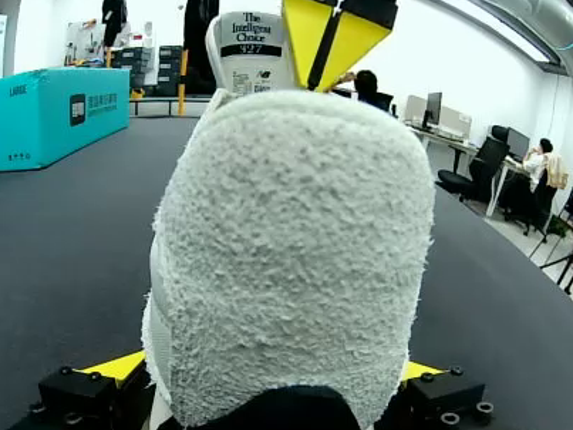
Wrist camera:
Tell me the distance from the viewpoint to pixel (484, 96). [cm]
Roughly 322.3 centimeters.
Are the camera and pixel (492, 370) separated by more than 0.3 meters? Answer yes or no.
No.
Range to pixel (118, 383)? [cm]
Roughly 6.7 centimeters.
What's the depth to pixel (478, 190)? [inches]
Roughly 106.4 inches.
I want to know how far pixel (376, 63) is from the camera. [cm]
Roughly 297.1 centimeters.
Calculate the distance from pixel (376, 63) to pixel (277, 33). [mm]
Roughly 3410 millimeters.
